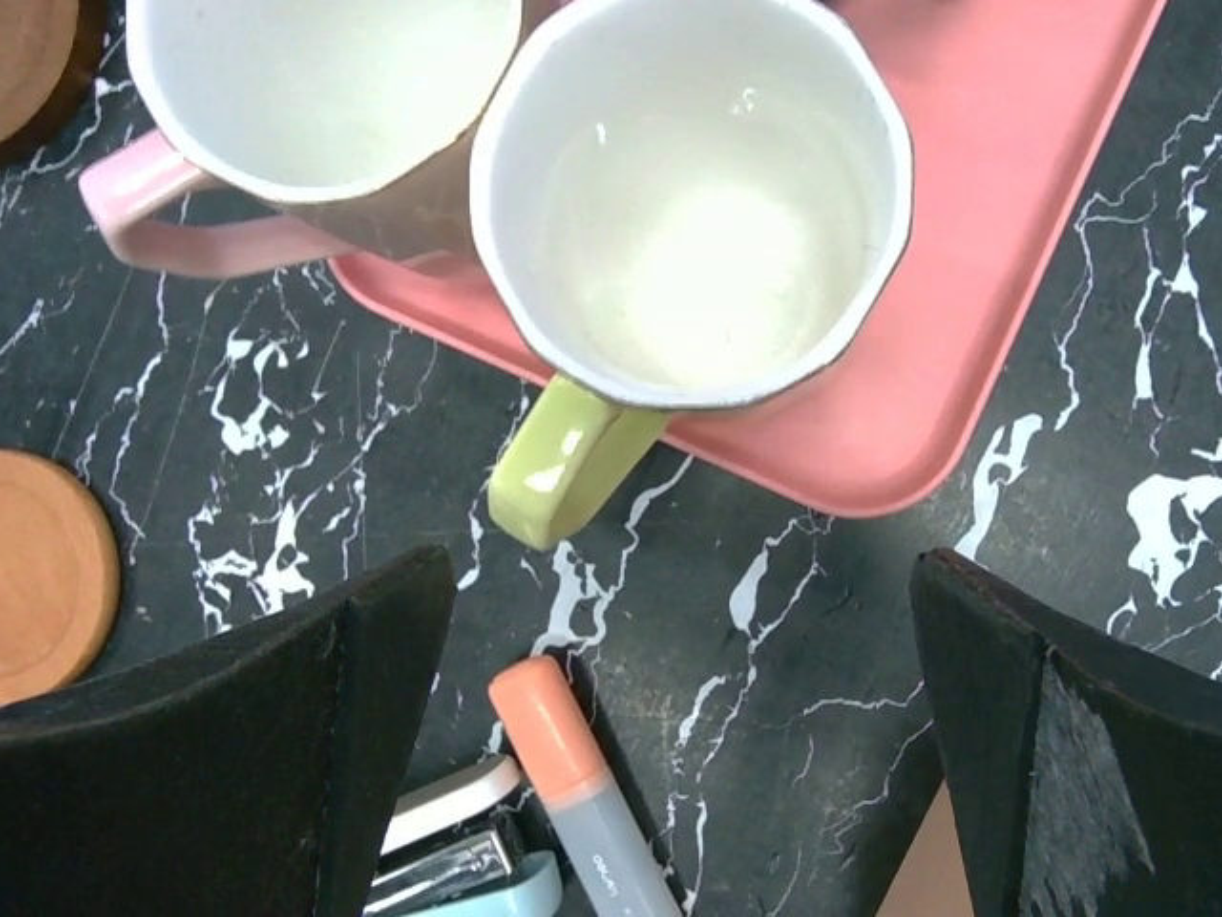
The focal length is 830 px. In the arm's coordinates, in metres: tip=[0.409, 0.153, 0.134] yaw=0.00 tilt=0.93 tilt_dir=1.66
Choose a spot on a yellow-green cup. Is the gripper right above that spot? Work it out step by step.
Yellow-green cup: pixel (690, 201)
Spot straight below the gripper: (737, 540)
Gap right in the image ≈ 0.001 m
Gap up in the image ≈ 0.072 m
Image right, in the arm's axes = (cos(yaw), sin(yaw)) = (cos(0.00), sin(0.00)) = (1.000, 0.000)
Image up, in the arm's axes = (-sin(yaw), cos(yaw)) = (0.000, 1.000)
Move = gap right × image right + gap up × image up = 0.001 × (1.000, 0.000) + 0.072 × (0.000, 1.000) = (0.001, 0.072) m
New position = tip + move = (0.409, 0.153) + (0.001, 0.072) = (0.410, 0.225) m
Distance to move = √(0.001² + 0.072²) = 0.072 m
Lined up (within 0.02 m)? 0.072 ≥ 0.02, so no
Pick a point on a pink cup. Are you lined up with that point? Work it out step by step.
Pink cup: pixel (317, 86)
Spot straight below the gripper: (737, 540)
Gap right in the image ≈ -0.079 m
Gap up in the image ≈ 0.102 m
Image right, in the arm's axes = (cos(yaw), sin(yaw)) = (cos(0.00), sin(0.00)) = (1.000, 0.000)
Image up, in the arm's axes = (-sin(yaw), cos(yaw)) = (0.000, 1.000)
Move = gap right × image right + gap up × image up = -0.079 × (1.000, 0.000) + 0.102 × (0.000, 1.000) = (-0.079, 0.102) m
New position = tip + move = (0.409, 0.153) + (-0.079, 0.102) = (0.330, 0.255) m
Distance to move = √((-0.079)² + 0.102²) = 0.129 m
Lined up (within 0.02 m)? 0.129 ≥ 0.02, so no
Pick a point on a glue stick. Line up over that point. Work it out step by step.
Glue stick: pixel (568, 774)
Spot straight below the gripper: (737, 540)
Gap right in the image ≈ -0.052 m
Gap up in the image ≈ -0.071 m
Image right, in the arm's axes = (cos(yaw), sin(yaw)) = (cos(0.00), sin(0.00)) = (1.000, 0.000)
Image up, in the arm's axes = (-sin(yaw), cos(yaw)) = (0.000, 1.000)
Move = gap right × image right + gap up × image up = -0.052 × (1.000, 0.000) + (-0.071) × (0.000, 1.000) = (-0.052, -0.071) m
New position = tip + move = (0.409, 0.153) + (-0.052, -0.071) = (0.357, 0.082) m
Distance to move = √((-0.052)² + (-0.071)²) = 0.088 m
Already lined up (within 0.02 m)? 0.088 ≥ 0.02, so no
